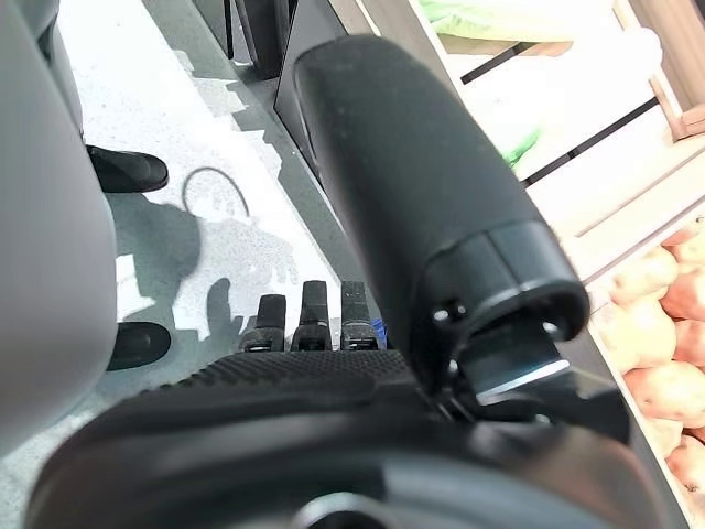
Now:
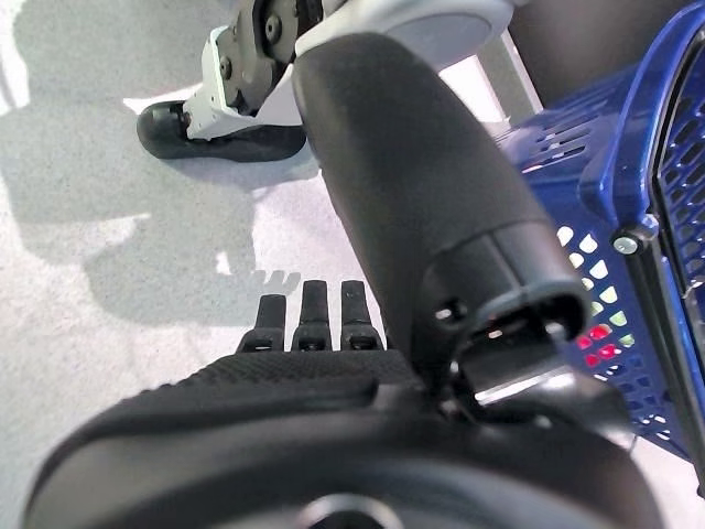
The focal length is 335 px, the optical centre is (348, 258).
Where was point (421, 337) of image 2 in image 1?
on the gripper
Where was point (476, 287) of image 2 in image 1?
on the gripper
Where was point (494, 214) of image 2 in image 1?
on the gripper
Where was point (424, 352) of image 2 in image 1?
on the gripper
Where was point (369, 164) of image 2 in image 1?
on the gripper
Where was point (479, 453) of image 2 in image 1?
on the gripper
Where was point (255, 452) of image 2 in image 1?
on the gripper
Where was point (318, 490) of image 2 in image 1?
on the gripper
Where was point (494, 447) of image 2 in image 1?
on the gripper
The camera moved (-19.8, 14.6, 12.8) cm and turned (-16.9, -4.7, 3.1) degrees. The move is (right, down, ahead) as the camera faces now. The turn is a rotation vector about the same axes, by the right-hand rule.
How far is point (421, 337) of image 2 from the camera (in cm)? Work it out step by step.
Match in image 1: it moves with the camera, so can't triangulate
Depth by eye ≈ 5.0 cm
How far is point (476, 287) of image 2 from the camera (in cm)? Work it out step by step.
Match in image 1: it moves with the camera, so can't triangulate
Depth by eye ≈ 4.4 cm
